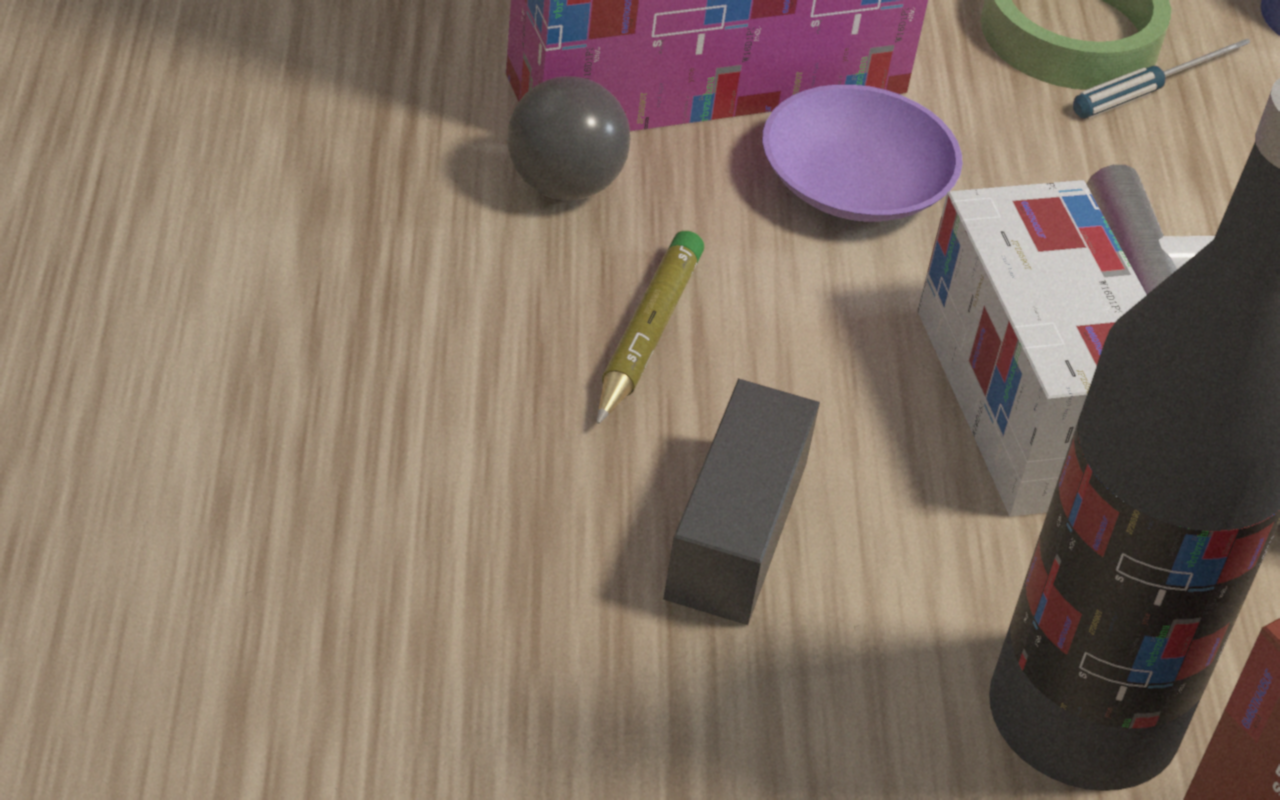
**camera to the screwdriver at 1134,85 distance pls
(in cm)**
I'd estimate 118.0 cm.

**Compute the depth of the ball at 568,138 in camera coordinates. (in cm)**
That's 105.3 cm.

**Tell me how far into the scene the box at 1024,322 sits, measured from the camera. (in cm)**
About 95.9 cm.

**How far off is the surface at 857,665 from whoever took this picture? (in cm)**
91.9 cm, roughly.

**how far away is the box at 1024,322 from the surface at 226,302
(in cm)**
They're about 34.4 cm apart.

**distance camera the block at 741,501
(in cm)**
Roughly 92.0 cm from the viewpoint.

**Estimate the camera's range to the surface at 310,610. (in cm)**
That's 91.2 cm.

